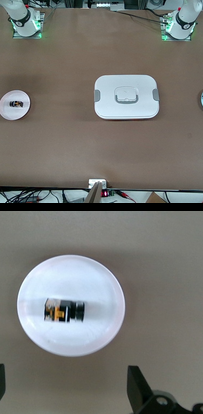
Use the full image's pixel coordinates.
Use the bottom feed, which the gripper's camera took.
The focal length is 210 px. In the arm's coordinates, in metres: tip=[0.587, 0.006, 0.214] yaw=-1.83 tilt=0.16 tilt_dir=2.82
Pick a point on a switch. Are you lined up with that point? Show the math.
Switch: at (63, 311)
Spot straight below the gripper: (75, 295)
Error right in the picture ≈ -0.019 m
Error up in the picture ≈ -0.017 m
Picture right, in the arm's axes = (cos(yaw), sin(yaw)) = (cos(-1.83), sin(-1.83)) = (-0.256, -0.967)
Picture up, in the arm's axes = (-sin(yaw), cos(yaw)) = (0.967, -0.256)
Move = error right * picture right + error up * picture up = -0.019 * (-0.256, -0.967) + (-0.017) * (0.967, -0.256) = (-0.012, 0.023) m
Target = tip + move = (0.587, 0.006) + (-0.012, 0.023) = (0.575, 0.029) m
Distance to move = sqrt((-0.012)^2 + 0.023^2) = 0.026 m
Lined up (within 0.02 m)? 0.026 >= 0.02, so no
